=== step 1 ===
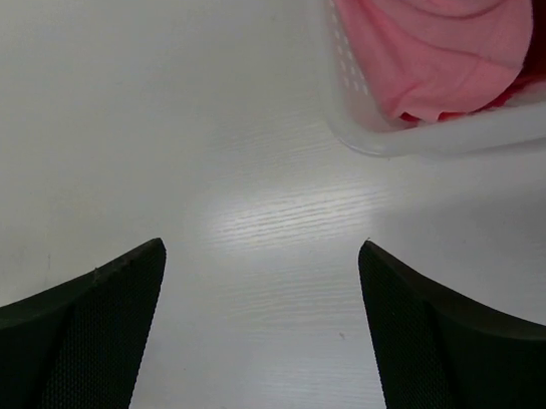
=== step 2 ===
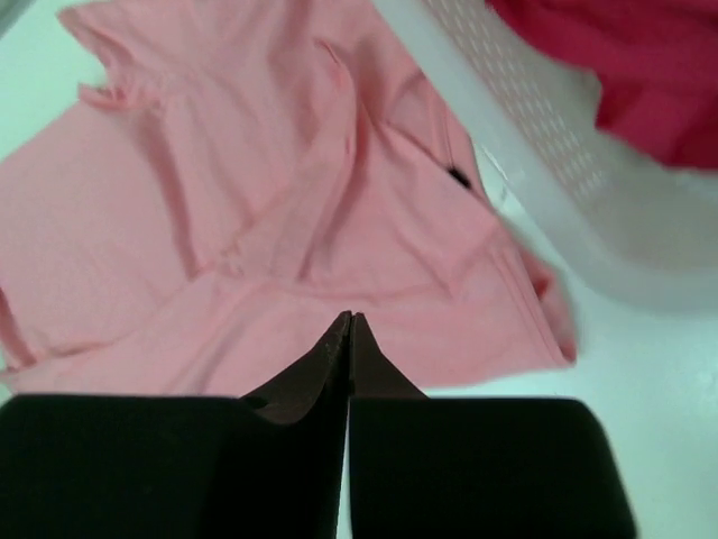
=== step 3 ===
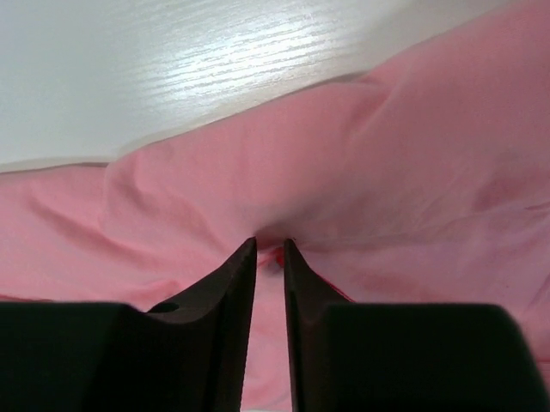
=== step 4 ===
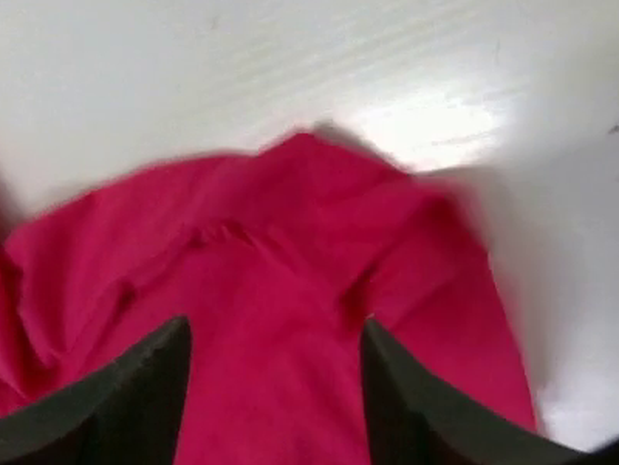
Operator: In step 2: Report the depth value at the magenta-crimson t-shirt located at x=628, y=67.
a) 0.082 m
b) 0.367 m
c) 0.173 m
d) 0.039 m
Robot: c
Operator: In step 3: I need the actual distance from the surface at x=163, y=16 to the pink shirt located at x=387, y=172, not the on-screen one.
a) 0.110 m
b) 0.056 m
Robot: a
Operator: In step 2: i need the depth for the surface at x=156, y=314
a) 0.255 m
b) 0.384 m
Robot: b
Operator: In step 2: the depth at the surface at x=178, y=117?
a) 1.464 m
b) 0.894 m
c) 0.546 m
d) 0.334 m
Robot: d
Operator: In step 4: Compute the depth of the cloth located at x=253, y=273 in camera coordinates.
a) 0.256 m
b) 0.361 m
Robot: a
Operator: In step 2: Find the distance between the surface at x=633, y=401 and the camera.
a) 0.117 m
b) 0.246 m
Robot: b
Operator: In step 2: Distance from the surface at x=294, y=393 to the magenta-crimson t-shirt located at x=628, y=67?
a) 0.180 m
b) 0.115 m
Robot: a
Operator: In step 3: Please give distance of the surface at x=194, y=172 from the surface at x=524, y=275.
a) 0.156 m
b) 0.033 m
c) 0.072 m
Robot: a
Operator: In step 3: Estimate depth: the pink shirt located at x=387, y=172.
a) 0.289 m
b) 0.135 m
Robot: b
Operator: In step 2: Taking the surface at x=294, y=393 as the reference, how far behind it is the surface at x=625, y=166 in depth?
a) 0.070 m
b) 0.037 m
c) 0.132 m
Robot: c
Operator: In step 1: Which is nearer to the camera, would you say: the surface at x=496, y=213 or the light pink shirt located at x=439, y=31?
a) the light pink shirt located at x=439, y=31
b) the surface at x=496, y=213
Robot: a
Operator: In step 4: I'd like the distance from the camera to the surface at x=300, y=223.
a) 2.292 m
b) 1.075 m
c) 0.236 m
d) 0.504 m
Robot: c
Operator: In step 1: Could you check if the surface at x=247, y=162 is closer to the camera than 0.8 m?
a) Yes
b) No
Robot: a
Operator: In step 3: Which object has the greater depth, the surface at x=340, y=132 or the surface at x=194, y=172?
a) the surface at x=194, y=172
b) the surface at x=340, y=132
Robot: a
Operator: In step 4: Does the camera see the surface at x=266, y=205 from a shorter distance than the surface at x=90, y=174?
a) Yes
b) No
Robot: a
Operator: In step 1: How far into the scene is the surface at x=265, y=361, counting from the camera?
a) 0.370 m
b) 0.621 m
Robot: a
